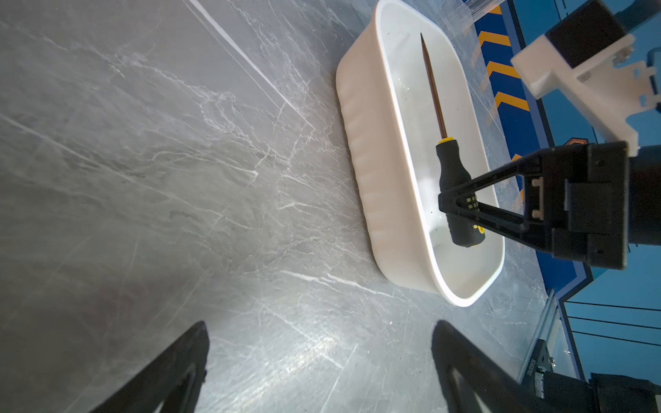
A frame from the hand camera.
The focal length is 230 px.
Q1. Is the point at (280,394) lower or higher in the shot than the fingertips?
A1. lower

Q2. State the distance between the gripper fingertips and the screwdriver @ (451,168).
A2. roughly 187 millimeters

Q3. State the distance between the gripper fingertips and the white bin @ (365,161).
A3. roughly 139 millimeters

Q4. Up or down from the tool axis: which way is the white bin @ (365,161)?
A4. up

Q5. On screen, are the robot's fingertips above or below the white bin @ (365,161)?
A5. below

